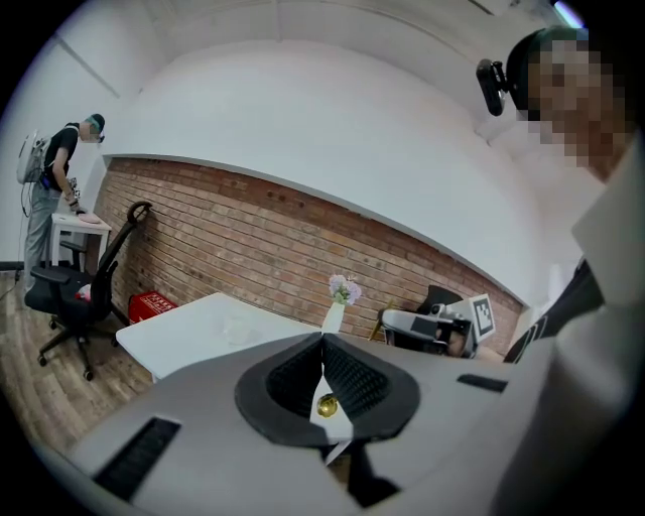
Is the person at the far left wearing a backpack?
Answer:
Yes, they have a backpack on.
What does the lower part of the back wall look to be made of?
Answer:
Reddish-brown brick
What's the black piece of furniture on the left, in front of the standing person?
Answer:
An office chair on wheels
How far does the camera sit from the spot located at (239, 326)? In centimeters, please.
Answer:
45.7 cm
